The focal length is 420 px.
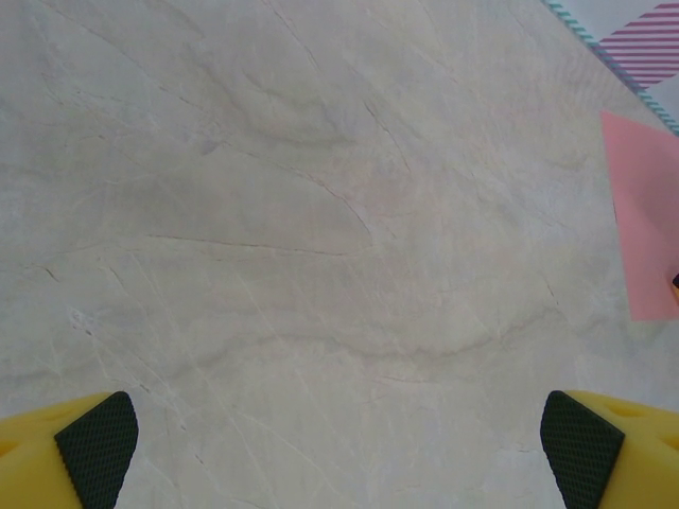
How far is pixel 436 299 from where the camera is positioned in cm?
25.7

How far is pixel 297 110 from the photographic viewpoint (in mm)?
231

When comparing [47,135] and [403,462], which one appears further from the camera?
[403,462]

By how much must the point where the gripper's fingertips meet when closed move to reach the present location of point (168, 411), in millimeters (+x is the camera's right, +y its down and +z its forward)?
(-72, 32, 84)

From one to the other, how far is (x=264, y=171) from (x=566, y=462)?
17.8 centimetres

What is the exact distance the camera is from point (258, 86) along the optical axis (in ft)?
0.728

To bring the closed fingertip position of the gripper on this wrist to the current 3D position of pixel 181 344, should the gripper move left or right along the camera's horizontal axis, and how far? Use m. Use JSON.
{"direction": "left", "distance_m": 0.068}

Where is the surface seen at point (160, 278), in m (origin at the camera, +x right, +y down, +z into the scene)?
(-0.077, 0.010, 0.184)

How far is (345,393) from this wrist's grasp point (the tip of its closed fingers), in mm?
130

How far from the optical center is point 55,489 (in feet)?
0.224

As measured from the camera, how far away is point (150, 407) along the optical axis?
0.174 metres

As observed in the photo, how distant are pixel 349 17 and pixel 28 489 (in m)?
0.277

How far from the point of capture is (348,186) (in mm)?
239

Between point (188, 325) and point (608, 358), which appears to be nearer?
point (188, 325)

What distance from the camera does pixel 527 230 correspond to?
308 millimetres

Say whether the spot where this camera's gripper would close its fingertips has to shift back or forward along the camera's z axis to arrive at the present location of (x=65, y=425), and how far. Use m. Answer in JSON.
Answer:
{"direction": "back", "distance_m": 0.020}

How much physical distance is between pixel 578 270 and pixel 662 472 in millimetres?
309

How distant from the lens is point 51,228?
0.168 meters

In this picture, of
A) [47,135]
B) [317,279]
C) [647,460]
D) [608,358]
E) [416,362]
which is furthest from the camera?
[608,358]

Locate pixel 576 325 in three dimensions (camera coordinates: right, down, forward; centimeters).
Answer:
(18.7, 5.3, 31.8)

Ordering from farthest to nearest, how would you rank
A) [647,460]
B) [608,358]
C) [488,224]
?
[608,358] → [488,224] → [647,460]

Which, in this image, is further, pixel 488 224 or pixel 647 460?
pixel 488 224

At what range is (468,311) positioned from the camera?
0.878 feet

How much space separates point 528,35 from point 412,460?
0.348 metres

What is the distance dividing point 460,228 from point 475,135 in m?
0.074

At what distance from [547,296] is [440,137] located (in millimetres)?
143

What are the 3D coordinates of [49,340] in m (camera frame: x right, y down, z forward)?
(-0.111, 0.033, 0.161)
